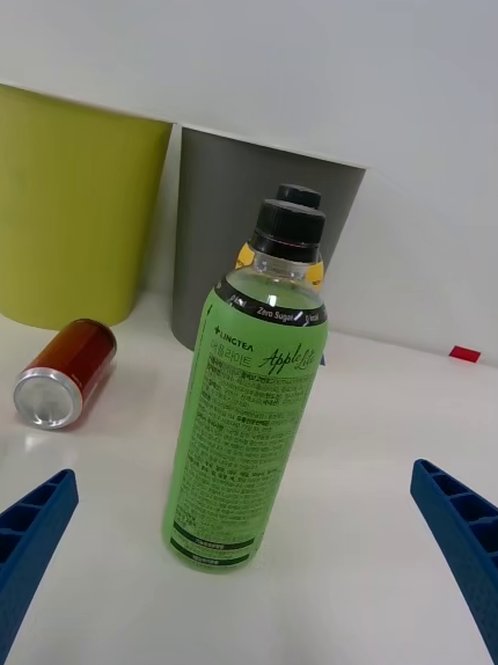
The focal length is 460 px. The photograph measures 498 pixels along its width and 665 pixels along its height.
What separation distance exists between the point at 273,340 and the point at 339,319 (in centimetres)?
48.8

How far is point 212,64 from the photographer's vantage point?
52.7cm

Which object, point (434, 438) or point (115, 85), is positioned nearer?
point (434, 438)

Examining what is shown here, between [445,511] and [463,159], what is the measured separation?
1.832ft

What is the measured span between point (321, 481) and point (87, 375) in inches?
8.01

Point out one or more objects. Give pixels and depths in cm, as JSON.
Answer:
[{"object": "green bottle", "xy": [253, 421], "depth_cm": 21.2}]

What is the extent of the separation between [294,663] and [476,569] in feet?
0.56

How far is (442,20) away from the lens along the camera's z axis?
50.5cm

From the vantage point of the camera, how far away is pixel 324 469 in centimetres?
37.5

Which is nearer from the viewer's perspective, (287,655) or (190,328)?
(287,655)

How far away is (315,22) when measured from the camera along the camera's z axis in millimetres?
508

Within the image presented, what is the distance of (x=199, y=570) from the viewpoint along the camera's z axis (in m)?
0.26

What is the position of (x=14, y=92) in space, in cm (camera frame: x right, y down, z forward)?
(-19.2, -19.6, 37.2)

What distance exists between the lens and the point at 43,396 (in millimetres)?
329

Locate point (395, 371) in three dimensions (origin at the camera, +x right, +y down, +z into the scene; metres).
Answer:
(0.192, 0.051, 0.594)

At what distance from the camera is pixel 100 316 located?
50.8 centimetres

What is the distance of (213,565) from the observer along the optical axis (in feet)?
0.83

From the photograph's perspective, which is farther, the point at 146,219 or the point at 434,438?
the point at 146,219
